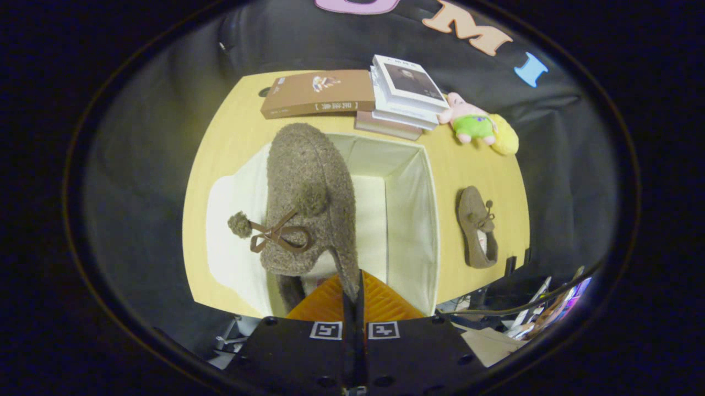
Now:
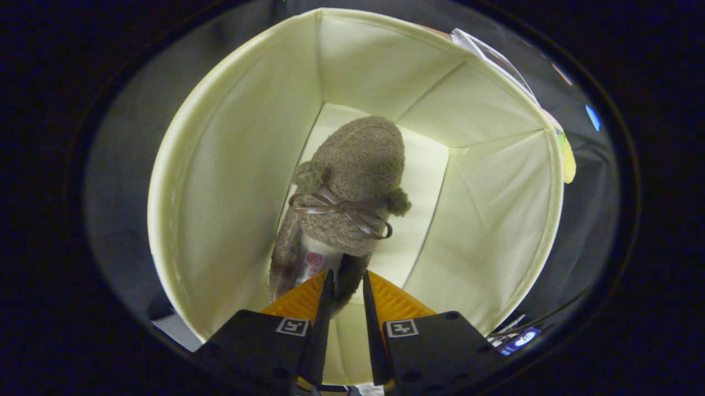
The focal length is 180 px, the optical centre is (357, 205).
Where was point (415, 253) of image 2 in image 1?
[384, 247]
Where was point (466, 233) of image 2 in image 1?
[402, 225]
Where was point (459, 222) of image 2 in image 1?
[397, 220]
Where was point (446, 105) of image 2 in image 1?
[360, 159]
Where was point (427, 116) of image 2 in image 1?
[355, 166]
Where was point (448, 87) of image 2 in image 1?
[354, 152]
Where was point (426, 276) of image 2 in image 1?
[395, 260]
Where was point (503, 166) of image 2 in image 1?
[407, 179]
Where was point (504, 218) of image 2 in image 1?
[415, 209]
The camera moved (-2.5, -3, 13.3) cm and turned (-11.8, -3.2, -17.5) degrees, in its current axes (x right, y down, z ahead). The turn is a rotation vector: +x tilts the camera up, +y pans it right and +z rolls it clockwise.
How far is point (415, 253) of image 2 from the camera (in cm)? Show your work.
Same point in image 1: (384, 247)
Lens distortion: too large to triangulate
Depth ≈ 22.0 cm
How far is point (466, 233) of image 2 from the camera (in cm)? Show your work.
Same point in image 1: (402, 225)
Lens distortion: too large to triangulate
Depth ≈ 15.7 cm
